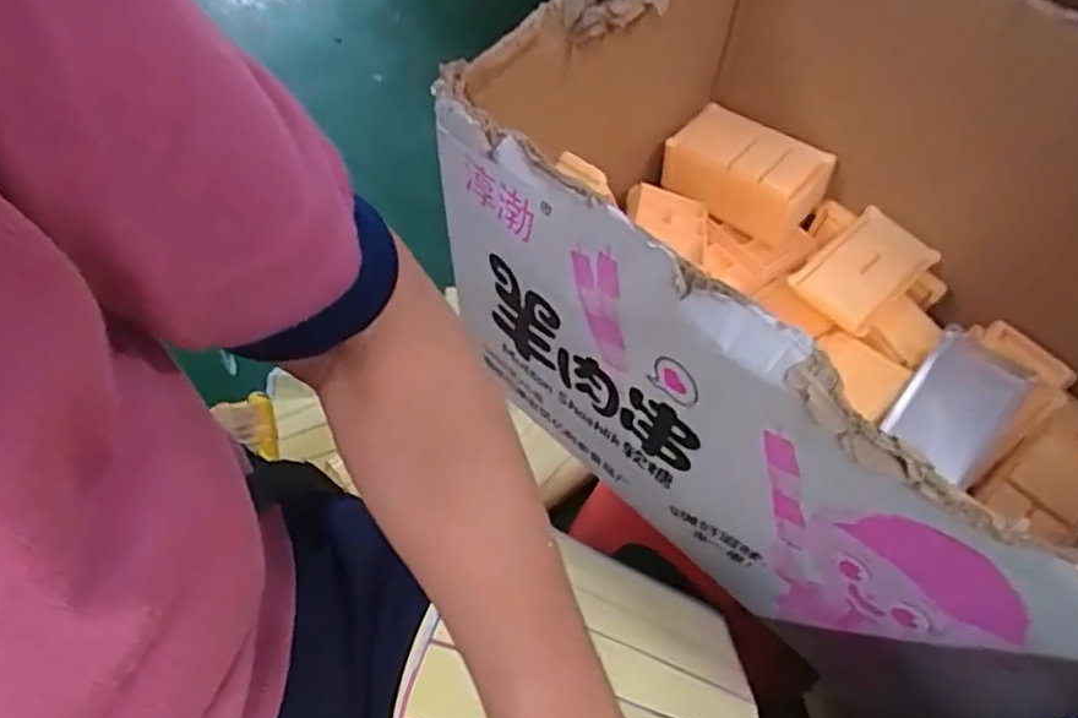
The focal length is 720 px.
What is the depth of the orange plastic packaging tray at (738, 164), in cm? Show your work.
Edge pixels: (666, 140), (817, 205)
Real size ≈ 16.1 cm
Size in the image = √((817 - 666)² + (205 - 140)²) = 164 px
Distance from the camera = focal length · real size / size in the image = 720 · 16.1 / 164 = 70.7 cm
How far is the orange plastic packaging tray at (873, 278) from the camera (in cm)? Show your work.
Edge pixels: (820, 313), (906, 230)
Real size ≈ 10.9 cm
Size in the image = √((906 - 820)² + (313 - 230)²) = 120 px
Distance from the camera = focal length · real size / size in the image = 720 · 10.9 / 120 = 65.4 cm
